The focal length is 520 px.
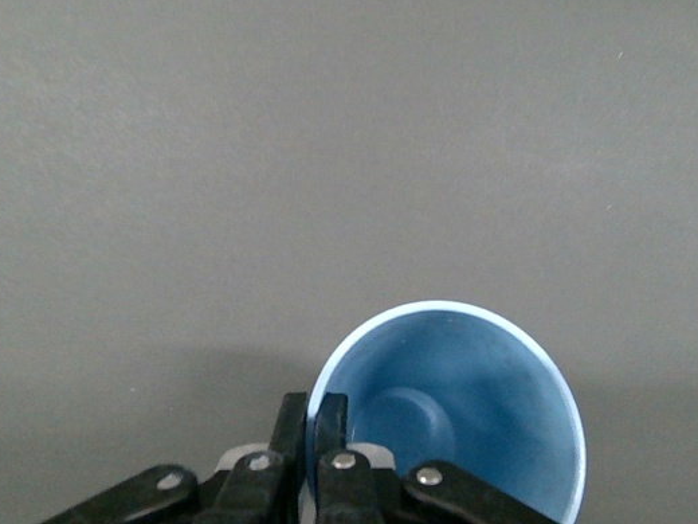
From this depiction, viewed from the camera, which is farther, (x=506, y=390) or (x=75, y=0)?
(x=75, y=0)

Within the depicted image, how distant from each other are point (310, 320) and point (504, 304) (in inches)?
4.25

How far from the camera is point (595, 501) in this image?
298 millimetres

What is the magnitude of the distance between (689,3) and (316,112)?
235 mm

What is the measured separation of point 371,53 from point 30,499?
0.950 feet

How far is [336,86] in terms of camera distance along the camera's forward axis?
279 millimetres

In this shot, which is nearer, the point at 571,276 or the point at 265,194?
the point at 265,194

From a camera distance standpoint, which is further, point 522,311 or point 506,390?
point 522,311

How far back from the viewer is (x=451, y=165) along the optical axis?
0.287 metres

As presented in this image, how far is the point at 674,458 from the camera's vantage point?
0.304m

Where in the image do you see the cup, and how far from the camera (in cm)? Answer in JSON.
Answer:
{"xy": [465, 398], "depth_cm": 20.1}

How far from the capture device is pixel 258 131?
274 mm

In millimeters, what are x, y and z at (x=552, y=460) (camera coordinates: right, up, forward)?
(62, -61, 160)

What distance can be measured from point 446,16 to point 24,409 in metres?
0.303

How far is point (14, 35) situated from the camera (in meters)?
0.258

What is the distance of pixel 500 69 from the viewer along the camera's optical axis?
290 mm

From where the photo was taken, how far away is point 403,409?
0.743 feet

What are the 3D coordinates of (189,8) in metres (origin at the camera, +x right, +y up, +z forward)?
(-0.084, 0.133, 0.269)
